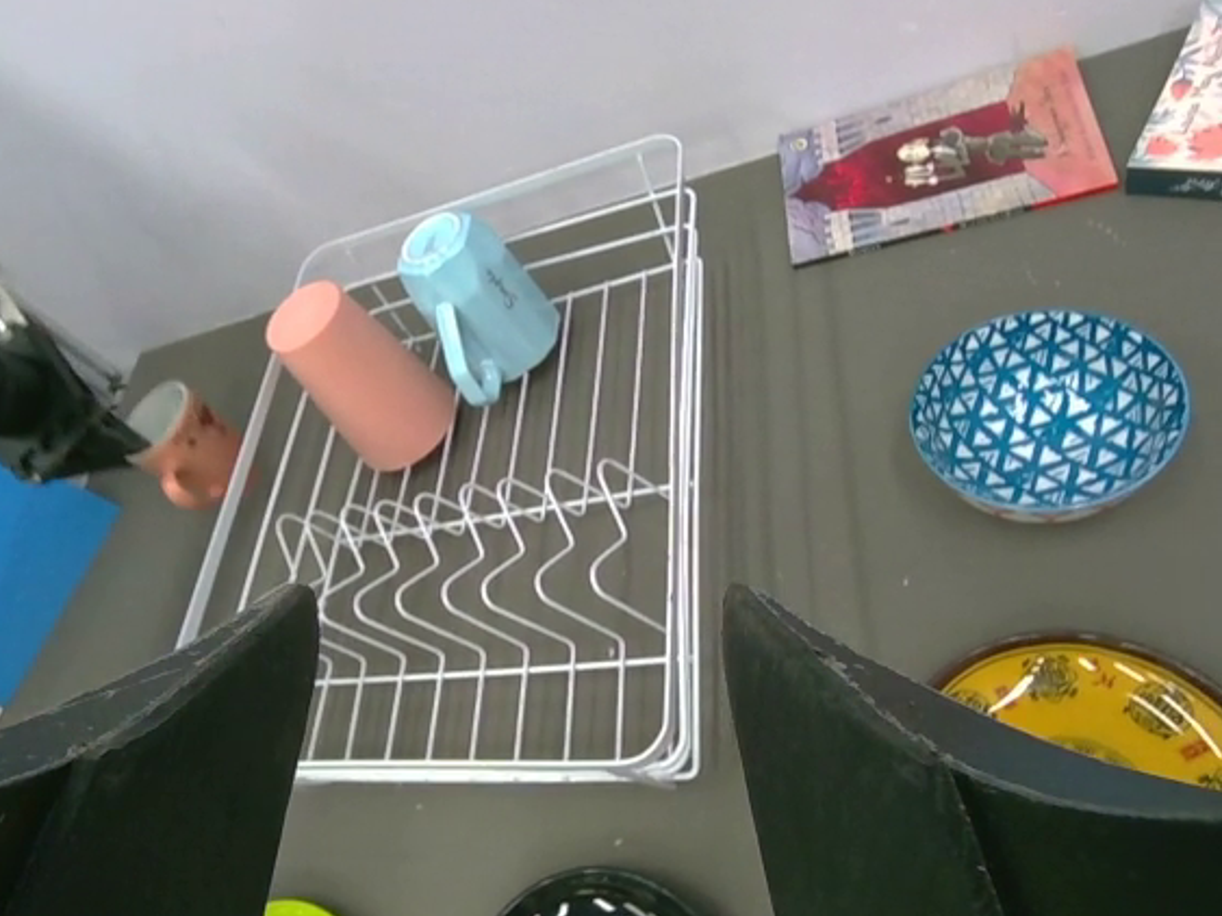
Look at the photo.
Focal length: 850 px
Please tell me how long the cup located at column 389, row 404 is.
Answer:
around 14.5cm
I need the width of the light blue mug located at column 493, row 322.
Answer:
around 7.4cm
Can u tell how long the light blue mug located at column 493, row 322 is
Answer:
around 12.5cm
How wide is the cup located at column 389, row 404 where the fingers would close on it?
Answer:
around 7.2cm
What's the camera depth reading for the plate located at column 1108, row 697?
Answer:
around 38.0cm
